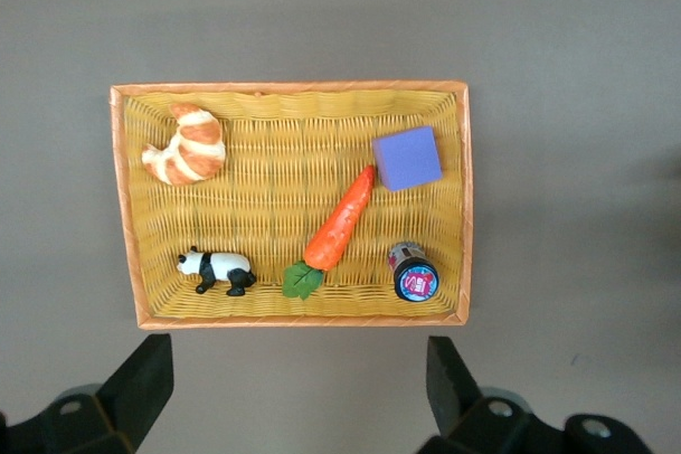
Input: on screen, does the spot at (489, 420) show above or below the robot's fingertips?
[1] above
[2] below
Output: [2]
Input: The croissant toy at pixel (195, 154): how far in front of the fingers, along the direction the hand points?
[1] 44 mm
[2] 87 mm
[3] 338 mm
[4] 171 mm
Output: [3]
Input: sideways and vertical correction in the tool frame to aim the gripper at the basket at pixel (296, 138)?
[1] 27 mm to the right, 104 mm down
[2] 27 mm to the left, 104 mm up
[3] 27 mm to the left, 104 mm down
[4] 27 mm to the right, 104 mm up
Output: [2]
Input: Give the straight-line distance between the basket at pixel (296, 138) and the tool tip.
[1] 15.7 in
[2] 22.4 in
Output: [1]
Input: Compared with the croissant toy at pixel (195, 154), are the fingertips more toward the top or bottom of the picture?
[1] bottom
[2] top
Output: [1]
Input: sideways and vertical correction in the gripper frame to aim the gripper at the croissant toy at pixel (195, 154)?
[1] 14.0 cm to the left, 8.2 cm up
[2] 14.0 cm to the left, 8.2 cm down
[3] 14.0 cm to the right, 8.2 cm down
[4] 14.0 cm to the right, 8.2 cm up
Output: [1]
